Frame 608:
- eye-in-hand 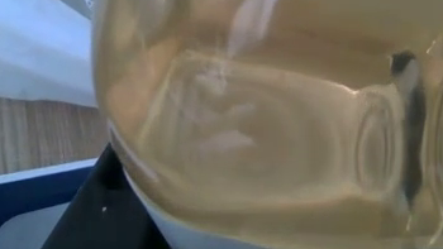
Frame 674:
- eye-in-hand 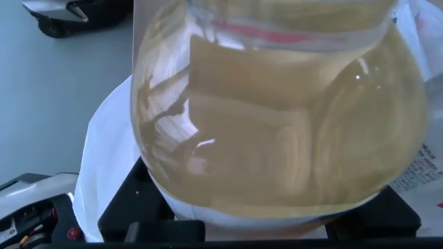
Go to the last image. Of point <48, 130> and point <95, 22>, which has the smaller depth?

From the camera's viewpoint, the closer of point <48, 130> and point <95, 22> is point <48, 130>.

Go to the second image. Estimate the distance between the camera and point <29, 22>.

Along the camera's viewing axis, point <29, 22> is 55.9 inches out.

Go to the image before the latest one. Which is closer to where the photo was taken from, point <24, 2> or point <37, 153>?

When point <24, 2> and point <37, 153> are compared by distance to the camera, the closer is point <24, 2>.

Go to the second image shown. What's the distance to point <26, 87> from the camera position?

The estimated depth of point <26, 87> from the camera is 45.5 inches.

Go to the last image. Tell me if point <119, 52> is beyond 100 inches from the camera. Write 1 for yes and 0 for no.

0

